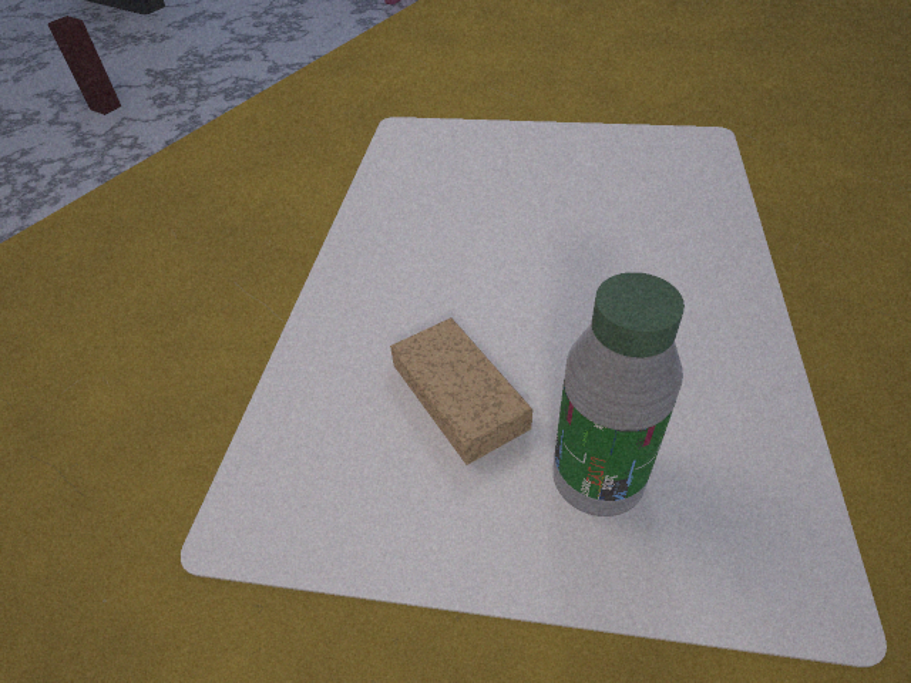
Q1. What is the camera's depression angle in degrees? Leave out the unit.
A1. 47

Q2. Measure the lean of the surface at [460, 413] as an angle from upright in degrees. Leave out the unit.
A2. 90

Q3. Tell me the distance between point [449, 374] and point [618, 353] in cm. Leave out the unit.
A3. 12.3

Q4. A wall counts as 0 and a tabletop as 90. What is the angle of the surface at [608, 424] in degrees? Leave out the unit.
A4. 1

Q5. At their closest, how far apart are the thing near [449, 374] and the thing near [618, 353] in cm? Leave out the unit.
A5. 1.8

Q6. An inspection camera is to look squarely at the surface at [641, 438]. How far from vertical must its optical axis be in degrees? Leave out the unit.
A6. 90

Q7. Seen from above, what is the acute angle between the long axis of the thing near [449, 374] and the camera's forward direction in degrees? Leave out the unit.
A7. 29

